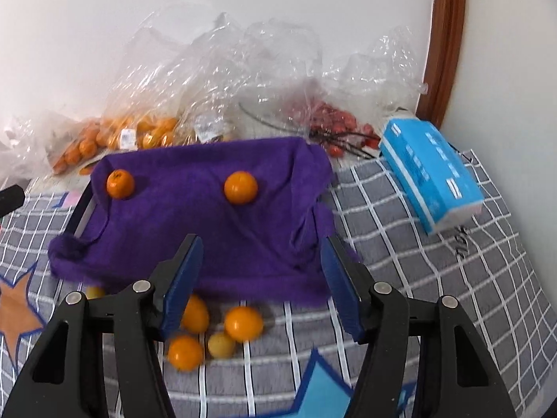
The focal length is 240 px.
From the camera's view, the space between the large orange seen at [185, 353] and the blue tissue pack seen at [434, 178] lies on which side of the large orange seen at [185, 353], left or right?
=> right
Working leftmost-first in the camera view, which should be grasped before the other, the blue tissue pack seen at [434, 178] or the small orange seen at [240, 187]?
=> the small orange
First claim: the large orange seen at [185, 353] is not nearer the camera than the small orange seen at [240, 187]. Second claim: the small orange seen at [240, 187] is not nearer the camera than the large orange seen at [185, 353]. Which is mistaken, the second claim or the first claim?
=> the first claim
